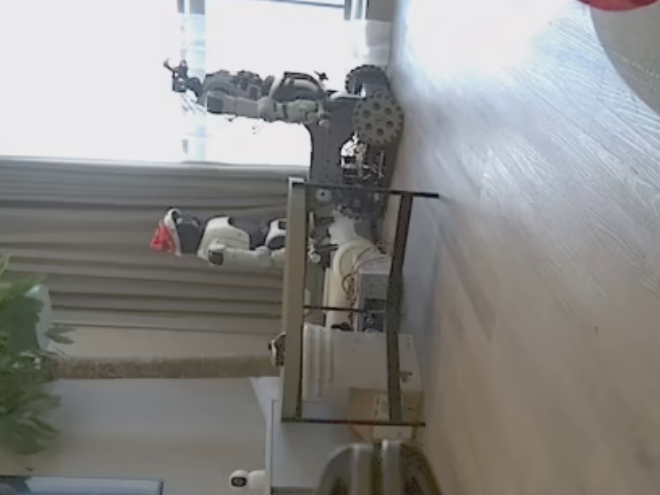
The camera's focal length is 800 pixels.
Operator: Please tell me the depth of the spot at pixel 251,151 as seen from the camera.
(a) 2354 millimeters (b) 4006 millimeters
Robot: (b) 4006 millimeters
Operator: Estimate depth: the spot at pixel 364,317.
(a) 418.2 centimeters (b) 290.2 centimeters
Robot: (b) 290.2 centimeters
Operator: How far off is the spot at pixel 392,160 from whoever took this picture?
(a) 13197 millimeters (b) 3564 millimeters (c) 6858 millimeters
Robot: (b) 3564 millimeters
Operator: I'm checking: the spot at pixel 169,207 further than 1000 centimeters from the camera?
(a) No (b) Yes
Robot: (a) No
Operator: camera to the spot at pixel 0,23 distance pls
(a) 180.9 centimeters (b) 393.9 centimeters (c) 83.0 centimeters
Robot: (b) 393.9 centimeters
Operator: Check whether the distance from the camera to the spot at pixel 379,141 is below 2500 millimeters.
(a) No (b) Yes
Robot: (a) No
